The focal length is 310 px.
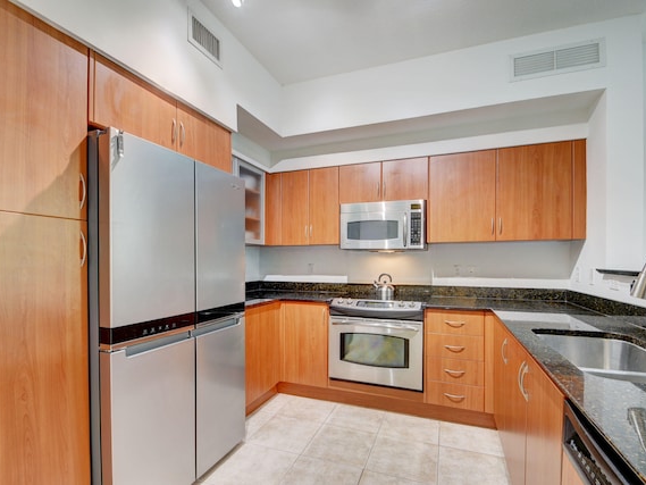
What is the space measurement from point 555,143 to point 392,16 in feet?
5.19

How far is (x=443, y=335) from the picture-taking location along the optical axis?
7.84 ft

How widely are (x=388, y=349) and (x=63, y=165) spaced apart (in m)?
2.34

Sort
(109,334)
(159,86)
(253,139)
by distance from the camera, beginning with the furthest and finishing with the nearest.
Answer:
(253,139) > (159,86) > (109,334)

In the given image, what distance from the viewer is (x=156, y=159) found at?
4.97ft

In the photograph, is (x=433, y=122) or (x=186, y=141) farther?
(x=433, y=122)

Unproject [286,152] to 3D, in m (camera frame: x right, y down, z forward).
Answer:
(-0.38, -0.95, 3.34)

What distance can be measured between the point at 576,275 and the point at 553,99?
1.38 metres

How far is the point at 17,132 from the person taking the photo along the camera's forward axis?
117 centimetres

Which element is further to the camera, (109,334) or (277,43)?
(277,43)

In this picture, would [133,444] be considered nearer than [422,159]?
Yes

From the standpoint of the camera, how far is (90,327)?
53.7 inches

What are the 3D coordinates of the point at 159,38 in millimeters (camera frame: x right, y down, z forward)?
(-878, -1101, 1720)

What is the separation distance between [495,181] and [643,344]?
1564mm

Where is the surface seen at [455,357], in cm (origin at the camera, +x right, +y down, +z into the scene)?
(102, 88, 236)

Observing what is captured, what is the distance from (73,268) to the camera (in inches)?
52.1

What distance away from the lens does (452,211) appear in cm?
265

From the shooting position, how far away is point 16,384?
1144 mm

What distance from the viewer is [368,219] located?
2.85m

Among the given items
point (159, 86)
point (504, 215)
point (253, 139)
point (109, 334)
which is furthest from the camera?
point (253, 139)

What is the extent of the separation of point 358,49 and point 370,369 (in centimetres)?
253

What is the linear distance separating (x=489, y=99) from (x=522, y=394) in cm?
198

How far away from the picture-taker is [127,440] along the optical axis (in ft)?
4.48
